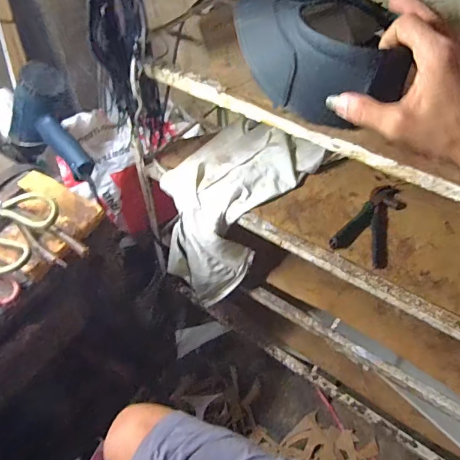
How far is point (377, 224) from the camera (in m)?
0.66
